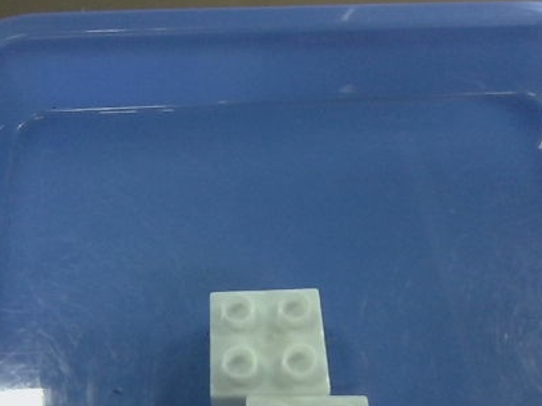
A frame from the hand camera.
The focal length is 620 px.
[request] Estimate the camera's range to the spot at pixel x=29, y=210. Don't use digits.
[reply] Twenty-two centimetres.
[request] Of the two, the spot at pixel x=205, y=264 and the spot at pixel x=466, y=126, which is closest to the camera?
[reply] The spot at pixel x=205, y=264.
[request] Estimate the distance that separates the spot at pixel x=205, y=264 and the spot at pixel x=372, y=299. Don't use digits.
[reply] Six centimetres.
